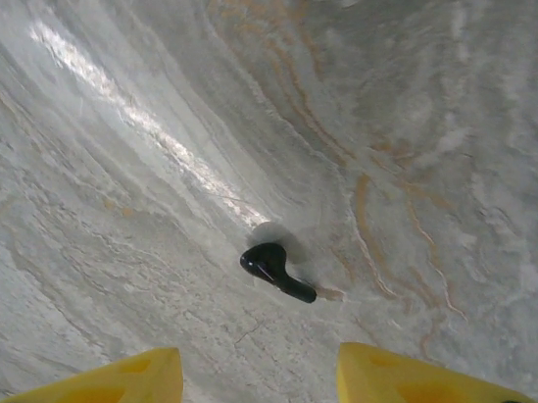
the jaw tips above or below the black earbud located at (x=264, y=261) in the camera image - below
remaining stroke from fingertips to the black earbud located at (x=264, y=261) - 5 cm
